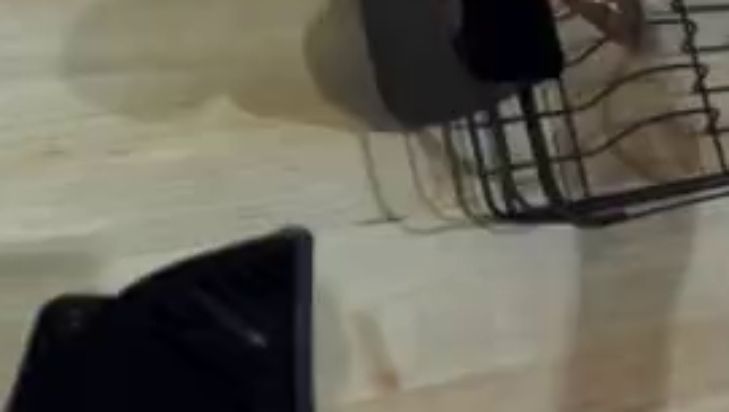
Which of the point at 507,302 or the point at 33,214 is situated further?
the point at 507,302

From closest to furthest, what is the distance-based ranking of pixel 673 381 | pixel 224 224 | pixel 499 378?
pixel 224 224
pixel 499 378
pixel 673 381

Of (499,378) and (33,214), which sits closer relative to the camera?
(33,214)

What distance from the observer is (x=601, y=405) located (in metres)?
0.580

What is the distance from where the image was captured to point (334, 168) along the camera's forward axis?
1.744ft

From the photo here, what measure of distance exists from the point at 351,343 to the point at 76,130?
178 mm

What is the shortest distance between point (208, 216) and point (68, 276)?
0.076 metres

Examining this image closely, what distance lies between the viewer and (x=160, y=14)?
50.4 cm

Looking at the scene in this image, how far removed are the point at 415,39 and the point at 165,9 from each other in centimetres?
13.8

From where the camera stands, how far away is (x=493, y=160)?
577mm

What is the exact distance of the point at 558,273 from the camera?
583 mm

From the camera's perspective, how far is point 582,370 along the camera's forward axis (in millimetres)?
579

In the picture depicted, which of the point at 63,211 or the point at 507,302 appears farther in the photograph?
the point at 507,302

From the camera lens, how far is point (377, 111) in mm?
550

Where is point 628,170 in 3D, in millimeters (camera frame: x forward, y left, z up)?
(620, -164, 22)

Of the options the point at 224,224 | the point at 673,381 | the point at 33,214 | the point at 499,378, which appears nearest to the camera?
the point at 33,214

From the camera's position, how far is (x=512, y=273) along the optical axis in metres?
0.569

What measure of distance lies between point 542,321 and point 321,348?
5.55 inches

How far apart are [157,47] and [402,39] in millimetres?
128

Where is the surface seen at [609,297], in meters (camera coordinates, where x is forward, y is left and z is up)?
(0.596, -0.146, -0.055)

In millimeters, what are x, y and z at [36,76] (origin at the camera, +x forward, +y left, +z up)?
(470, 160, 63)

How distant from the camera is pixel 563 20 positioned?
622mm

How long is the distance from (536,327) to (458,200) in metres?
0.086
